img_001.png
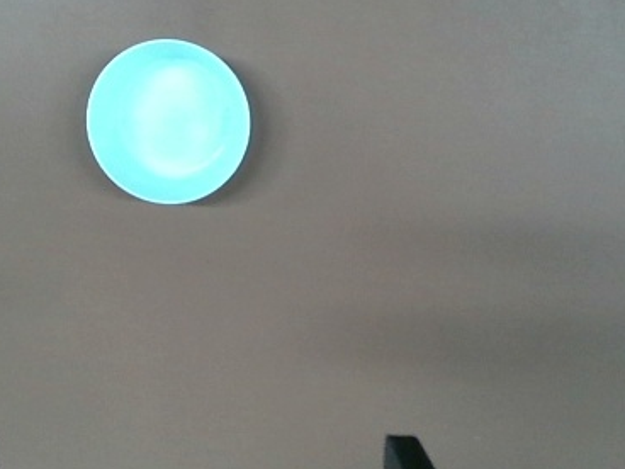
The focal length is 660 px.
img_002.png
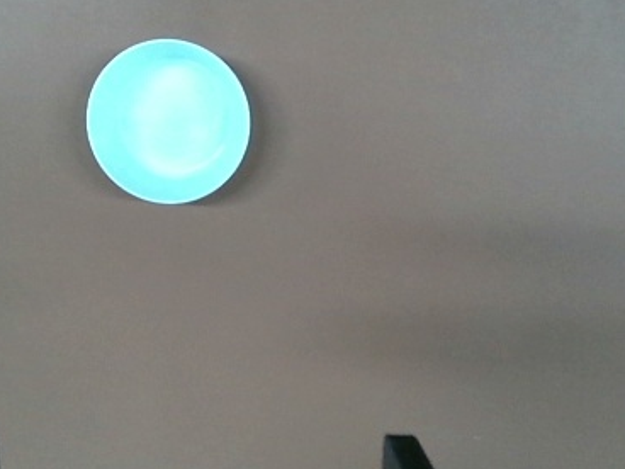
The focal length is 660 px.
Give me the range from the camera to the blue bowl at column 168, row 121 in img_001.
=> ~50.5 cm.
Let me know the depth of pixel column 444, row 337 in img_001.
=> ~56.8 cm.
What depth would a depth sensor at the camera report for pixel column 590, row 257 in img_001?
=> ~55.9 cm.
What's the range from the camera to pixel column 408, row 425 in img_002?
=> ~58.6 cm.
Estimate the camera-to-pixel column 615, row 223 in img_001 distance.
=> ~55.3 cm.
